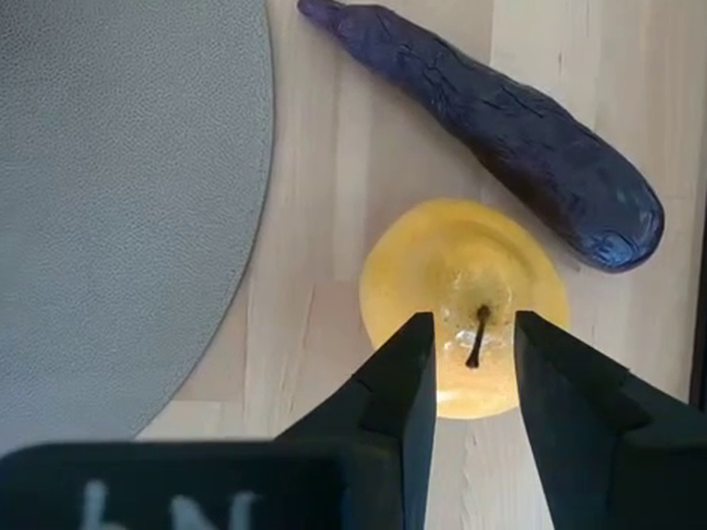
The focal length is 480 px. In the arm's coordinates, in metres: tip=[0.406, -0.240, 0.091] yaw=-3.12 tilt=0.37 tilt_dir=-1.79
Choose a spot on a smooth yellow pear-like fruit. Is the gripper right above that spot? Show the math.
Smooth yellow pear-like fruit: pixel (461, 283)
Where the gripper would land: (456, 328)
Error right in the image: about 0.001 m
Error up in the image: about 0.011 m
Image right, in the arm's axes = (cos(yaw), sin(yaw)) = (cos(-3.12), sin(-3.12)) = (-1.000, -0.022)
Image up, in the arm's axes = (-sin(yaw), cos(yaw)) = (0.022, -1.000)
Move = error right * image right + error up * image up = 0.001 * (-1.000, -0.022) + 0.011 * (0.022, -1.000) = (-0.001, -0.011) m
Target = tip + move = (0.406, -0.240) + (-0.001, -0.011) = (0.405, -0.251) m
Distance to move = sqrt((-0.001)^2 + (-0.011)^2) = 0.011 m
Lined up (within 0.02 m)? 0.011 < 0.02, so yes
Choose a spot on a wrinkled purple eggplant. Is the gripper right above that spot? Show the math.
Wrinkled purple eggplant: pixel (491, 126)
Where the gripper would land: (456, 328)
Error right in the image: about 0.020 m
Error up in the image: about 0.065 m
Image right, in the arm's axes = (cos(yaw), sin(yaw)) = (cos(-3.12), sin(-3.12)) = (-1.000, -0.022)
Image up, in the arm's axes = (-sin(yaw), cos(yaw)) = (0.022, -1.000)
Move = error right * image right + error up * image up = 0.020 * (-1.000, -0.022) + 0.065 * (0.022, -1.000) = (-0.019, -0.065) m
Target = tip + move = (0.406, -0.240) + (-0.019, -0.065) = (0.387, -0.305) m
Distance to move = sqrt((-0.019)^2 + (-0.065)^2) = 0.068 m
Lined up (within 0.02 m)? 0.068 >= 0.02, so no
